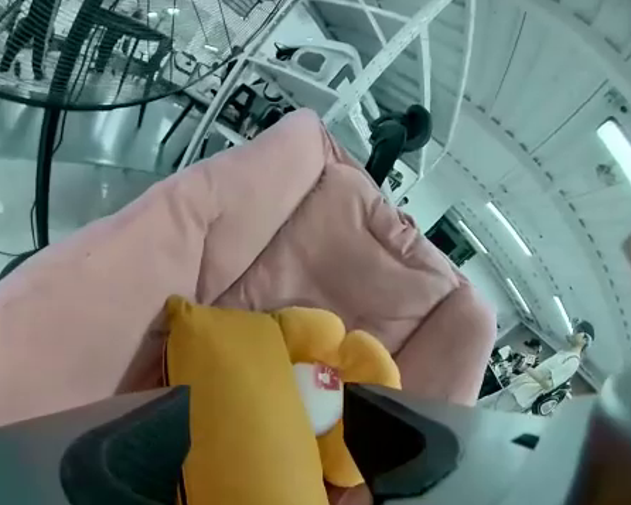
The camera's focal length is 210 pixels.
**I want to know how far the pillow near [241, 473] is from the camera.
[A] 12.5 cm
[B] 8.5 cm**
A

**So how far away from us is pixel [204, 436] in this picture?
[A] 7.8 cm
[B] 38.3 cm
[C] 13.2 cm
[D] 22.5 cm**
C

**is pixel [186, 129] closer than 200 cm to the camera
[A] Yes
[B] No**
A

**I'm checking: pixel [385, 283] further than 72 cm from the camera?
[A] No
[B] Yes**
A

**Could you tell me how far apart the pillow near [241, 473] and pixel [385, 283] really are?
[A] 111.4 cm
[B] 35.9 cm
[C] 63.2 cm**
B

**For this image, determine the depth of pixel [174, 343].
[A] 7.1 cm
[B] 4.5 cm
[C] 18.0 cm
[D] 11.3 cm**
C

